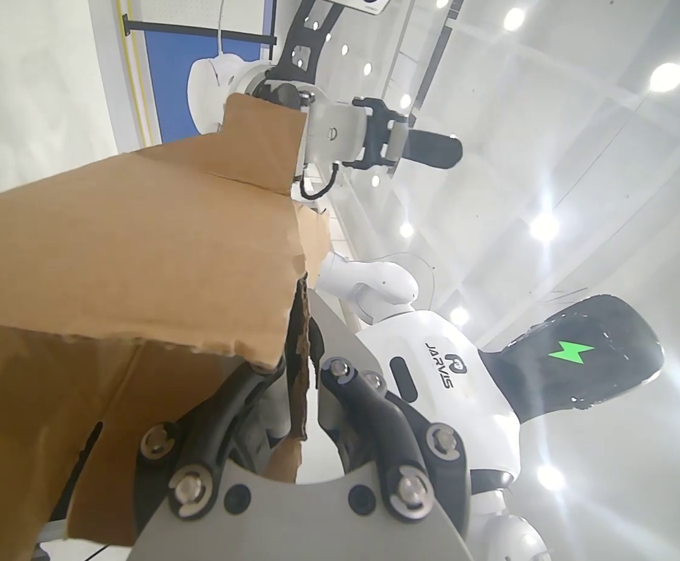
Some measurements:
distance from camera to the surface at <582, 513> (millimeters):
2993
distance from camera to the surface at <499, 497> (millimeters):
395
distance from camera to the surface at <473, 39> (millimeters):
4160
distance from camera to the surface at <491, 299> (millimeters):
4450
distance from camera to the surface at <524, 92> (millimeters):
3803
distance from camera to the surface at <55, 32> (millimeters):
279
